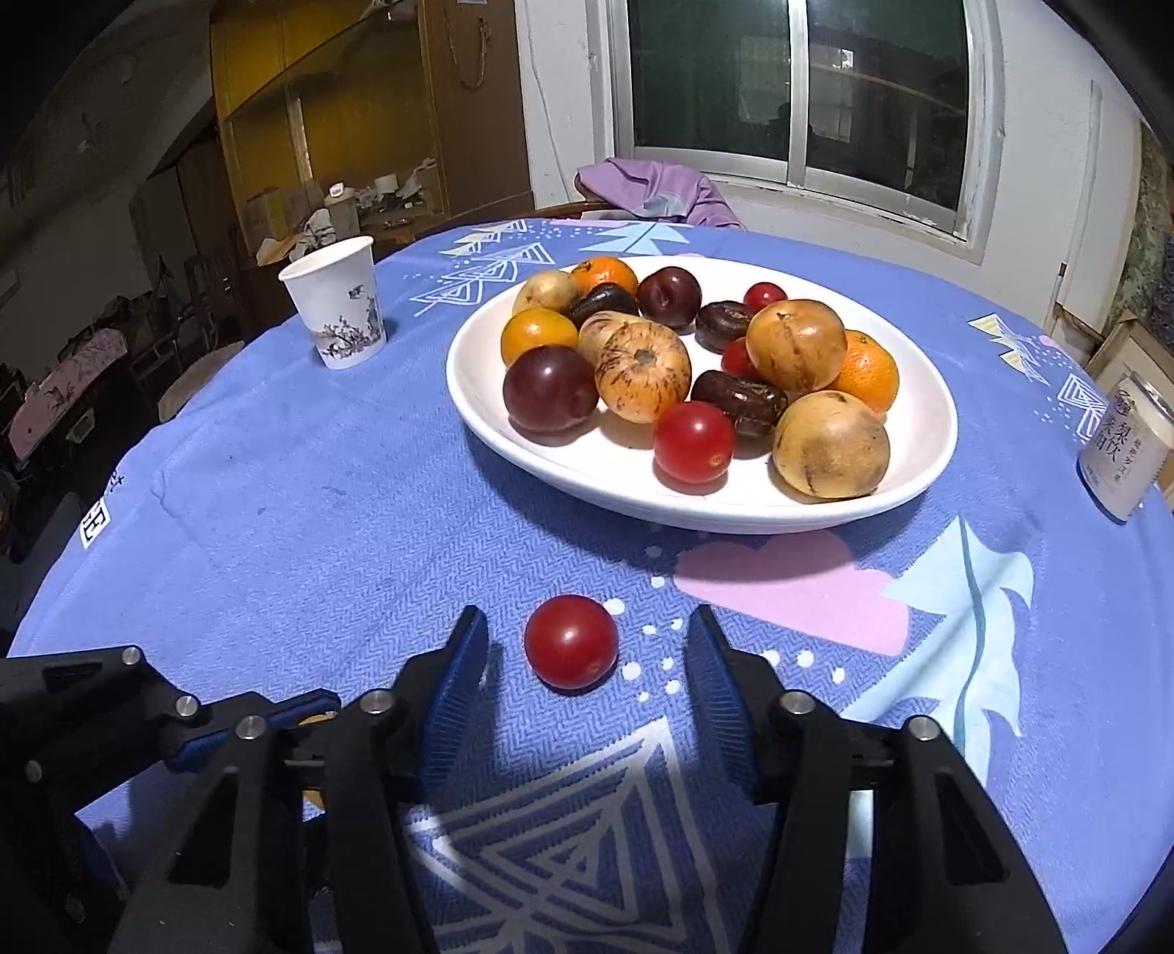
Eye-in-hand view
The red cherry tomato seen at x=571, y=643 is roughly 2.7 centimetres across.
The camera depth at the red cherry tomato seen at x=571, y=643 is 11.7 centimetres.
The vector from the white oval plate seen at x=734, y=514 to the paper cup seen at x=338, y=304 has a length of 28.0 centimetres.
The estimated distance from the red cherry tomato seen at x=571, y=643 to the purple cloth seen at x=660, y=191 is 106.4 centimetres.
